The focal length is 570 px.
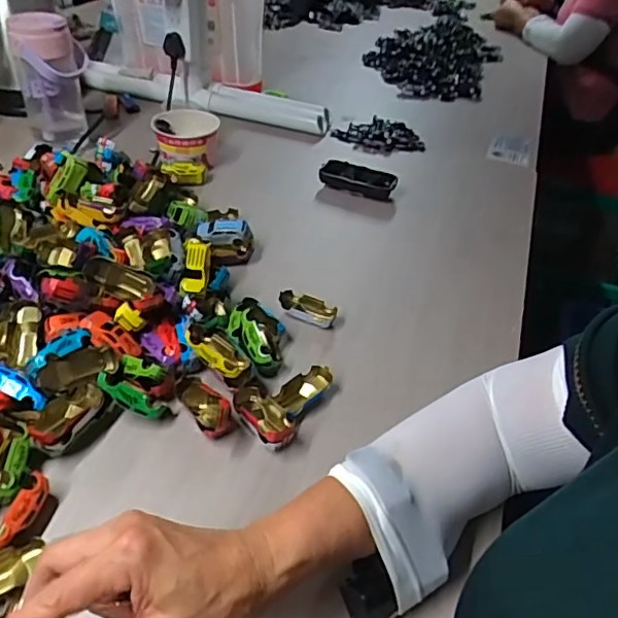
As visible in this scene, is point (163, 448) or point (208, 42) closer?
point (163, 448)

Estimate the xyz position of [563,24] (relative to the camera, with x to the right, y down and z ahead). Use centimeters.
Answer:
(51.1, -57.1, 115.2)

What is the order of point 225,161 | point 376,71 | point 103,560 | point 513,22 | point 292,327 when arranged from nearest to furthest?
point 103,560
point 292,327
point 225,161
point 376,71
point 513,22

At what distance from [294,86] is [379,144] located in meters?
0.280

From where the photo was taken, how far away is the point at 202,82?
3.116 ft

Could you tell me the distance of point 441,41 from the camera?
3.467 feet

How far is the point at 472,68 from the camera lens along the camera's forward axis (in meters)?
1.044

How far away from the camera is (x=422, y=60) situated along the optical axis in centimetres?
102.5

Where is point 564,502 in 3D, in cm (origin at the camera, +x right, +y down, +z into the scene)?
(12.4, 9.4, 27.9)

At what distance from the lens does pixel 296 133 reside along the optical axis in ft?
2.977

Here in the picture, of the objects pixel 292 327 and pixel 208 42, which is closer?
pixel 292 327

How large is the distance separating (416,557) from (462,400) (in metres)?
0.120

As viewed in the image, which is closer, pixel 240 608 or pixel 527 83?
pixel 240 608

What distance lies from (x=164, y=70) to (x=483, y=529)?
0.911 meters

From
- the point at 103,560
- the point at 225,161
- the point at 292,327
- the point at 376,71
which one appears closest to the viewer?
the point at 103,560

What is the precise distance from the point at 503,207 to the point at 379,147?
0.210 m

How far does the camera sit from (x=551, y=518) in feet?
0.920

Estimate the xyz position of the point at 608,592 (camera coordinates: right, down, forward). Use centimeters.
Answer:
(11.7, 11.1, 22.5)

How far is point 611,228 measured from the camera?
127.8 cm

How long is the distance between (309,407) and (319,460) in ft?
0.182

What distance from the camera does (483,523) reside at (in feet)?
1.409

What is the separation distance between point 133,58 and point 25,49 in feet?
1.020

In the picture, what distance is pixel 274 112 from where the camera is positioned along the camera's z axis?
2.996 feet
